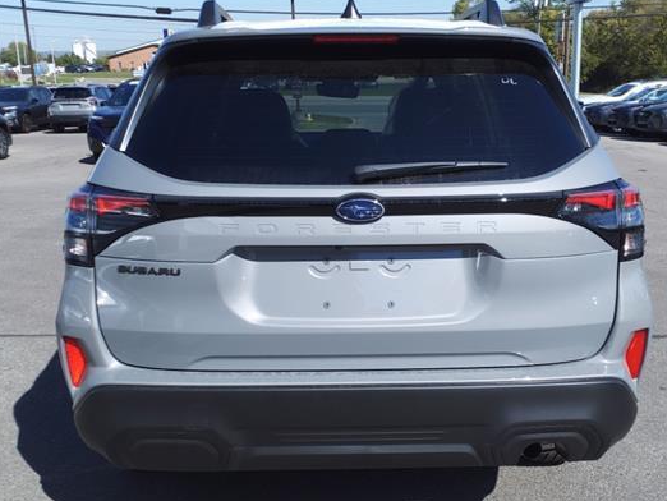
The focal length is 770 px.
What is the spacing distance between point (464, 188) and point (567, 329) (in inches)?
23.8

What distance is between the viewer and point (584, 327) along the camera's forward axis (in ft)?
8.59

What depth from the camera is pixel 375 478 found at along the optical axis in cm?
359

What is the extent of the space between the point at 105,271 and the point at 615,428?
1.86 meters

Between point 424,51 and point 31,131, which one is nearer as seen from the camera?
point 424,51

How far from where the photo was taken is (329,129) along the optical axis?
2.80 metres

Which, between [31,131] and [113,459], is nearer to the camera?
[113,459]

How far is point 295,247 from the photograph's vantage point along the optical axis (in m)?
2.54

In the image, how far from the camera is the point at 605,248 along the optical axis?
2.63 metres

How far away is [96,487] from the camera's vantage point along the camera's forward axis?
3565 mm

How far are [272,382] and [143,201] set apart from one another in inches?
29.0

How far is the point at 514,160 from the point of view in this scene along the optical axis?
8.59 feet

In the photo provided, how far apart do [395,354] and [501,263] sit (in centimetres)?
47

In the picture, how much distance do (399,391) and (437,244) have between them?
1.66ft

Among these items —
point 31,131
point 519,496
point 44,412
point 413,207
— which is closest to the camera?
point 413,207

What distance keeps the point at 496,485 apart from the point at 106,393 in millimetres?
1859

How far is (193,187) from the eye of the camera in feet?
8.38

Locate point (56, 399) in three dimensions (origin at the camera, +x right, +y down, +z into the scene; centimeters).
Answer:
(-160, 86, 452)

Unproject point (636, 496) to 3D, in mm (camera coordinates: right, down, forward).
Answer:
(1348, 1093, 3364)

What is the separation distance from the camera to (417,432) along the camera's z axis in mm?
2617

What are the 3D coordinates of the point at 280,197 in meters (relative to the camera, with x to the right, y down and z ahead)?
(-0.17, -0.17, 2.52)

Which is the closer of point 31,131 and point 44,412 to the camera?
point 44,412

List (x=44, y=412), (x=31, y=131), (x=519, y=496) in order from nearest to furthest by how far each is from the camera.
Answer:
(x=519, y=496)
(x=44, y=412)
(x=31, y=131)
